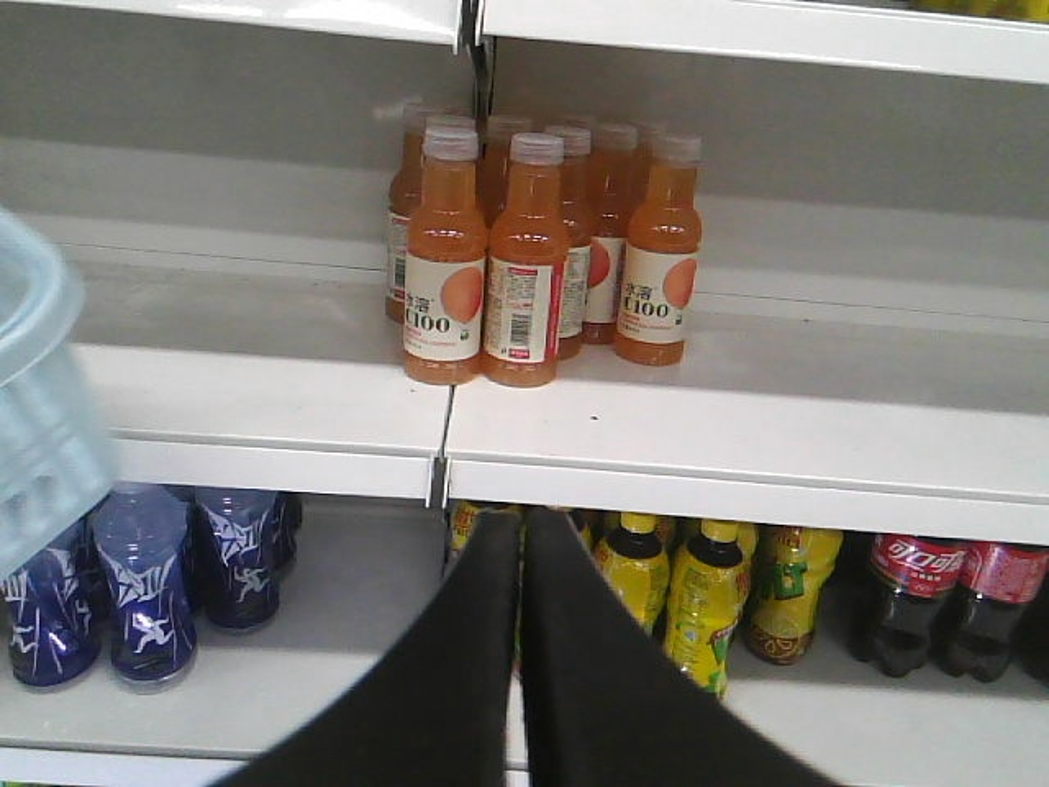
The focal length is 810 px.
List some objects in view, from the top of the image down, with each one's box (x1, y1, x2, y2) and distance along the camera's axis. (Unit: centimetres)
- orange juice bottle: [385, 103, 439, 323], 71.9 cm
- orange juice bottle: [479, 115, 531, 226], 66.2 cm
- orange juice bottle: [631, 121, 667, 212], 71.3 cm
- orange juice bottle: [584, 123, 638, 344], 70.8 cm
- orange juice bottle: [546, 125, 597, 359], 66.3 cm
- orange juice bottle: [403, 126, 487, 385], 61.1 cm
- orange juice bottle: [482, 133, 570, 387], 61.9 cm
- orange juice bottle: [615, 136, 702, 366], 68.4 cm
- light blue plastic basket: [0, 208, 115, 577], 35.9 cm
- dark blue bottle: [90, 484, 197, 687], 66.4 cm
- dark blue bottle: [195, 487, 279, 630], 74.5 cm
- yellow bottle: [595, 512, 670, 635], 67.8 cm
- yellow bottle: [603, 512, 677, 554], 69.5 cm
- yellow bottle: [682, 518, 759, 574], 69.3 cm
- yellow bottle: [664, 520, 749, 697], 67.7 cm
- dark blue bottle: [2, 521, 100, 687], 69.4 cm
- yellow bottle: [746, 526, 842, 664], 75.6 cm
- cola bottle: [851, 533, 965, 677], 76.1 cm
- cola bottle: [936, 541, 1049, 682], 77.7 cm

